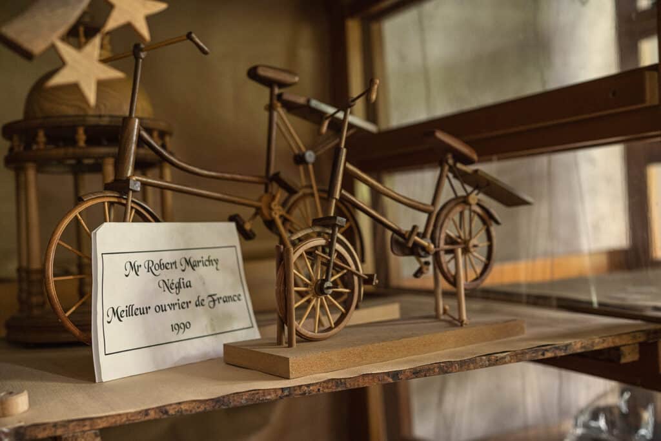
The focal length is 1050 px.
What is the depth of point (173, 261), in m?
0.709
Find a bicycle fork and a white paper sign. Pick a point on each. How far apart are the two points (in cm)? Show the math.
Bicycle fork: pixel (332, 202), depth ≈ 71.3 cm
White paper sign: pixel (166, 296), depth ≈ 69.7 cm
Difference in the image plane ≈ 12.8 cm
Depth difference = 71.3 - 69.7 = 1.6 cm
Total distance = sqrt(difference in the image plane^2 + depth difference^2) = sqrt(12.8^2 + 1.6^2) = 12.9 cm
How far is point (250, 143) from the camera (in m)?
1.052
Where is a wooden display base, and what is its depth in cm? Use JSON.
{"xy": [366, 345], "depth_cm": 68.2}
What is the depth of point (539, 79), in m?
0.894
